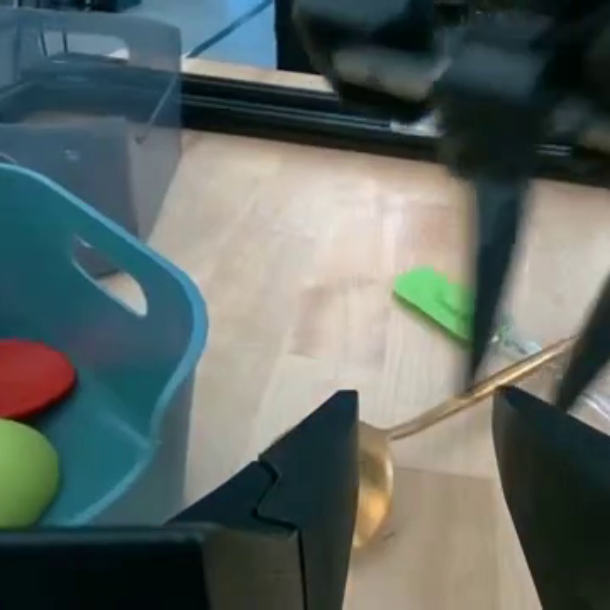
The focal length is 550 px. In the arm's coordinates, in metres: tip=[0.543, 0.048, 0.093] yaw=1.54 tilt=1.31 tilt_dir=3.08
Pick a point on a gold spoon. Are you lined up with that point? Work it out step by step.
Gold spoon: pixel (375, 488)
Going straight down, the gripper lands: below the image
Error right in the image ≈ -0.001 m
Error up in the image ≈ 0.040 m
Image right, in the arm's axes = (cos(yaw), sin(yaw)) = (cos(1.54), sin(1.54)) = (0.031, 1.000)
Image up, in the arm's axes = (-sin(yaw), cos(yaw)) = (-1.000, 0.031)
Move = error right · image right + error up · image up = -0.001 · (0.031, 1.000) + 0.040 · (-1.000, 0.031) = (-0.040, 0.000) m
Goal = tip + move = (0.543, 0.048) + (-0.040, 0.000) = (0.503, 0.048) m
Length of the move = √((-0.040)² + 0.000²) = 0.040 m
Lined up (within 0.02 m)? 0.040 ≥ 0.02, so no
